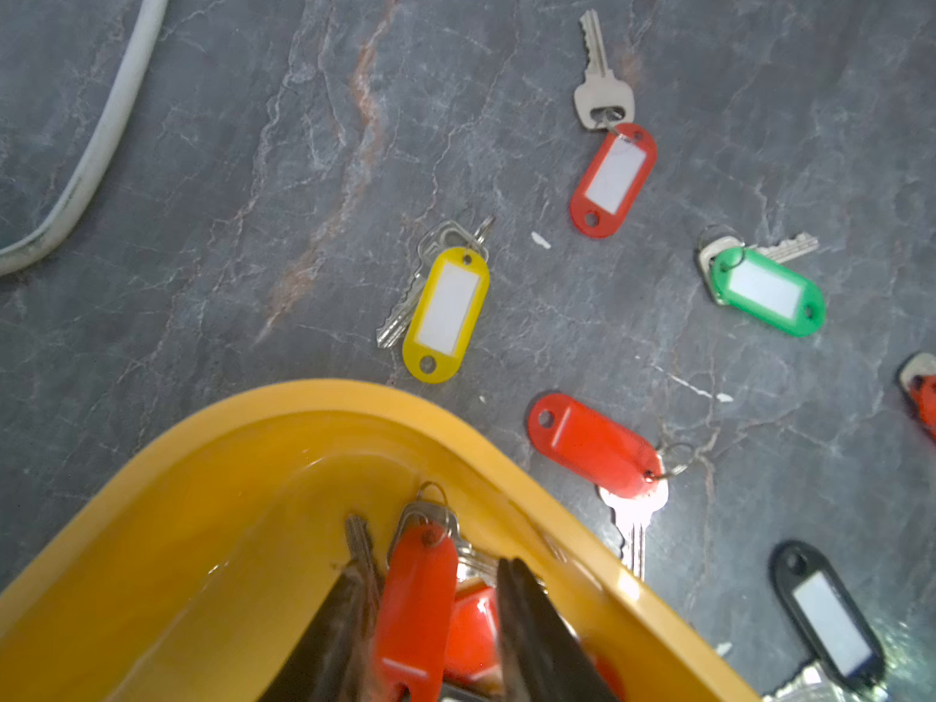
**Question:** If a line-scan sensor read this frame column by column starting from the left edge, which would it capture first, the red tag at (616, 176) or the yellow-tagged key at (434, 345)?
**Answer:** The yellow-tagged key

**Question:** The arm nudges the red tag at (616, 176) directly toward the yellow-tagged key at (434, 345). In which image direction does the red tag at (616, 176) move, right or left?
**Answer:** Left

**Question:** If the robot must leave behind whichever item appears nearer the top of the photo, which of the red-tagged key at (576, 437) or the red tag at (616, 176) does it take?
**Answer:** The red-tagged key

